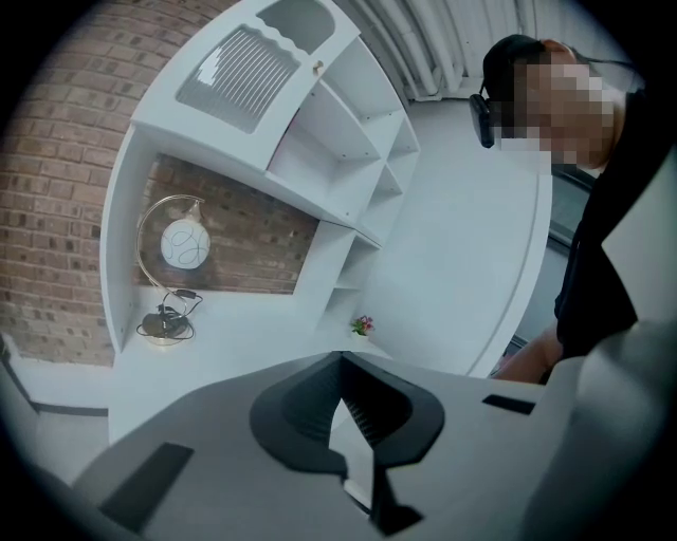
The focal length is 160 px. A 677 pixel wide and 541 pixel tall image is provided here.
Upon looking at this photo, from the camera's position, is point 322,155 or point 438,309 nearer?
point 322,155

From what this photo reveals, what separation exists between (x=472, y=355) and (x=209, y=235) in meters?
1.380

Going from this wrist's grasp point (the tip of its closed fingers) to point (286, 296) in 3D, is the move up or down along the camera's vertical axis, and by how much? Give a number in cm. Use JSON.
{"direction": "down", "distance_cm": 8.6}

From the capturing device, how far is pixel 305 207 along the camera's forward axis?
59.6 cm

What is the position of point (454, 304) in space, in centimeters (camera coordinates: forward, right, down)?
(75.9, 64.0, 19.2)

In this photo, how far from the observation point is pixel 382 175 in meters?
0.719

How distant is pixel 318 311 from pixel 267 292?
1.070ft

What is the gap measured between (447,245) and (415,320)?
0.484 m

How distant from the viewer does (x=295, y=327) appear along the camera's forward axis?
702mm

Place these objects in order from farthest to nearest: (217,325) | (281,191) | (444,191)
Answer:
1. (444,191)
2. (217,325)
3. (281,191)

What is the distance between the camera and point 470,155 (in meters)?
0.739

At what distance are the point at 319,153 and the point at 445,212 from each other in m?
0.790

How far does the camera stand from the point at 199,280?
543 millimetres

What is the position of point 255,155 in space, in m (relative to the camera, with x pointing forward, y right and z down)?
(0.275, -0.179, -0.247)

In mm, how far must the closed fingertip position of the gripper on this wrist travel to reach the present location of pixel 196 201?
497

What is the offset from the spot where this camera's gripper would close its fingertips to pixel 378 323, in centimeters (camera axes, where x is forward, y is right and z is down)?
(89.4, 25.1, 30.1)

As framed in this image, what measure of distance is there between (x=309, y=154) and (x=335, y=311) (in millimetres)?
869

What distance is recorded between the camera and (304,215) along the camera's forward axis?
2.652ft

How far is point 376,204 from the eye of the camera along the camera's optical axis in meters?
0.906

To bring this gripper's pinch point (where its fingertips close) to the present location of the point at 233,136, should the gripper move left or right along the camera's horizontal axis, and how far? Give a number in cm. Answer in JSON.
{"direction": "left", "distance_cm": 21.9}

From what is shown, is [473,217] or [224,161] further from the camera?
[473,217]

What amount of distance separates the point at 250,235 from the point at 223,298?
29.7 cm

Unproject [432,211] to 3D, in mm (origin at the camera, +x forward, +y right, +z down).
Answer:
(885, 587, -370)

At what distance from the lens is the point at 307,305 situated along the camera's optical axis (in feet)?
2.514

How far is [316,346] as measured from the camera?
628 millimetres

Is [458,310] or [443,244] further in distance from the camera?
[443,244]

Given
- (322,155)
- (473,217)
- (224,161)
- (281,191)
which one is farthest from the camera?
(473,217)
